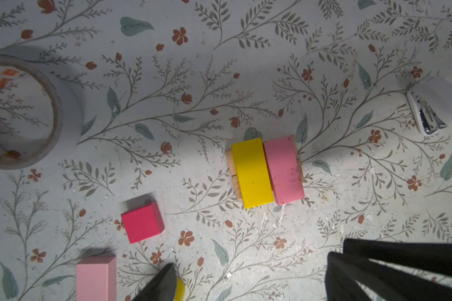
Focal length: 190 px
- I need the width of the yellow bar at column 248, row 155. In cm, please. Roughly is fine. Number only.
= 3
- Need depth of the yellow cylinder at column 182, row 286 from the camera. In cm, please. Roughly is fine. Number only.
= 21
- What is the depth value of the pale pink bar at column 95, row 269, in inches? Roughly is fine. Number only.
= 7
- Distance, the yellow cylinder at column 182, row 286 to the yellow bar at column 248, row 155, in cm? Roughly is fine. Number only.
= 15
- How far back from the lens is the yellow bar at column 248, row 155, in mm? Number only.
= 187
